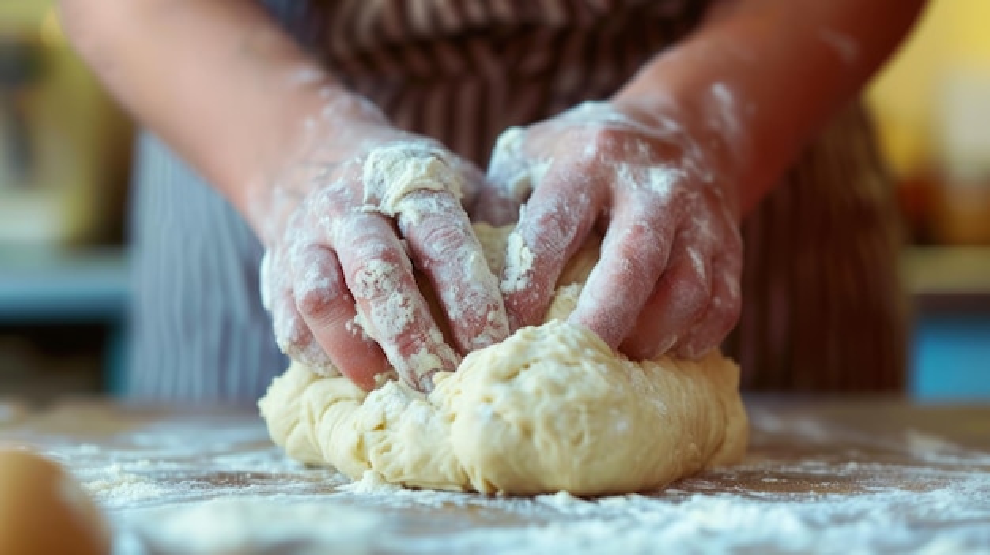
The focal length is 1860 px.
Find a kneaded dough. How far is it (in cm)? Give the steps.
Position in the image: (521, 416)
Opposite edges: (269, 421), (739, 407)
Span in pixels = √((739 − 269)² + (421 − 407)²) = 470 px
Actual span ≈ 20.0 cm
Distance from the camera = focal length × actual span ÷ span in pixels = 1860 × 20.0 ÷ 470 = 79.1 cm
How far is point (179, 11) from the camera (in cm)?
101.0
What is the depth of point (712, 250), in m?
0.870
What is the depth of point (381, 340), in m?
0.815
